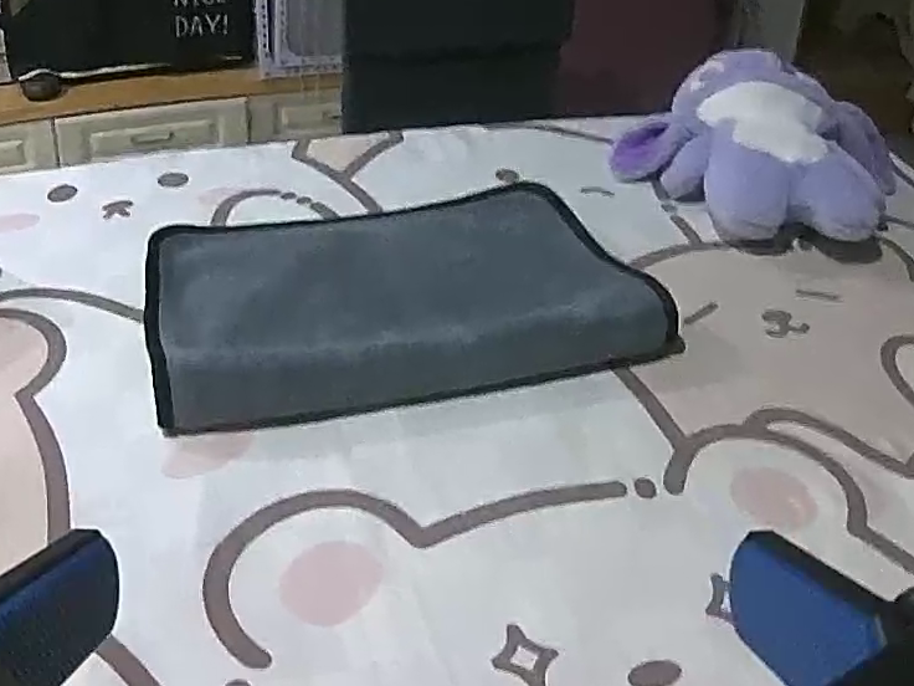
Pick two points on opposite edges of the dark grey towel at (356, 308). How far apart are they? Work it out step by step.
Real size ~ 30.1 cm
Edge pixels: (147, 334), (644, 273)
Apparent size = sqrt((644 - 147)**2 + (334 - 273)**2) = 501 px
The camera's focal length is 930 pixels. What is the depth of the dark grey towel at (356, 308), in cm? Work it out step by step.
Depth = focal length * real size / apparent size = 930 * 30.1 / 501 = 55.9 cm
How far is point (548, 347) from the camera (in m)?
0.522
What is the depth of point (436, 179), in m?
0.726
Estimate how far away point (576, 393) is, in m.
0.519
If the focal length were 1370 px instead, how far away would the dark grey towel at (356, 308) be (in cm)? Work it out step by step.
Depth = focal length * real size / apparent size = 1370 * 30.1 / 501 = 82.3 cm
